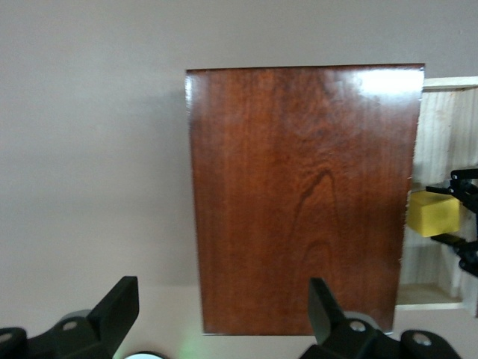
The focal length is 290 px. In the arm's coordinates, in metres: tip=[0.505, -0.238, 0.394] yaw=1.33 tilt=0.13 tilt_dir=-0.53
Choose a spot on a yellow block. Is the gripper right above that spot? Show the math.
Yellow block: pixel (434, 212)
Where the gripper would land: (238, 201)
Offset right in the image ≈ 0.262 m
Offset up in the image ≈ -0.030 m
Image right, in the arm's axes = (cos(yaw), sin(yaw)) = (cos(1.33), sin(1.33)) = (0.238, 0.971)
Image up, in the arm's axes = (-sin(yaw), cos(yaw)) = (-0.971, 0.238)
Move = offset right × image right + offset up × image up = 0.262 × (0.238, 0.971) + (-0.030) × (-0.971, 0.238) = (0.091, 0.247) m
New position = tip + move = (0.505, -0.238) + (0.091, 0.247) = (0.596, 0.009) m
Distance to move = √(0.091² + 0.247²) = 0.263 m
Lined up (within 0.02 m)? 0.263 ≥ 0.02, so no
